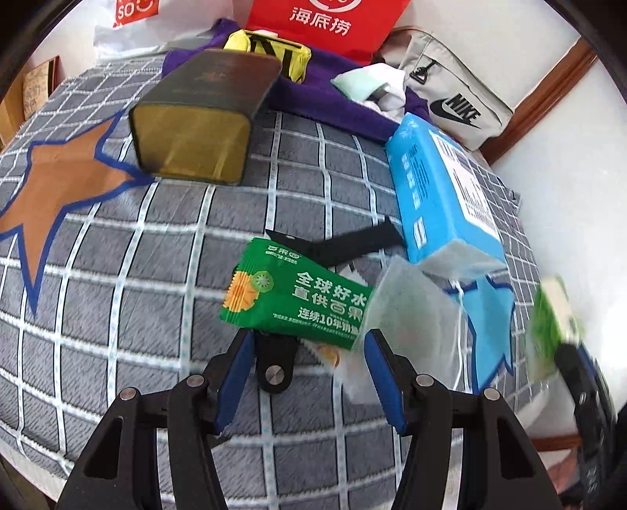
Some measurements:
Depth to the round metal stud at [275, 376], please. A rough figure will do.
=> 5 inches.
So how far away from us is the green packet at [298, 303] in this picture? A rough figure will do.
=> 5 inches.
Which sits in front relative to the camera, the translucent plastic bag at [406, 318] or the spot at [376, 108]?
=> The translucent plastic bag at [406, 318].
Which is farther away in this picture, the spot at [186, 276] or the white label at [469, 188]?
=> The white label at [469, 188].
